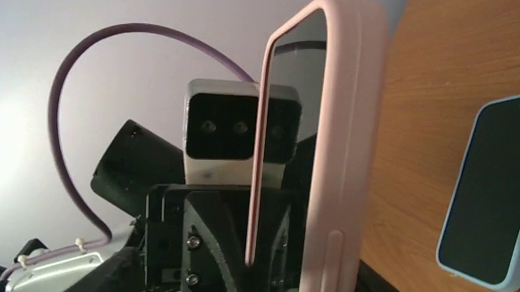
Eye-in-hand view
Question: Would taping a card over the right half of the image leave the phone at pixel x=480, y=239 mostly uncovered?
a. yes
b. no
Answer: b

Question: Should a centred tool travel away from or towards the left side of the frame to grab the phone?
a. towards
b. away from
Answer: b

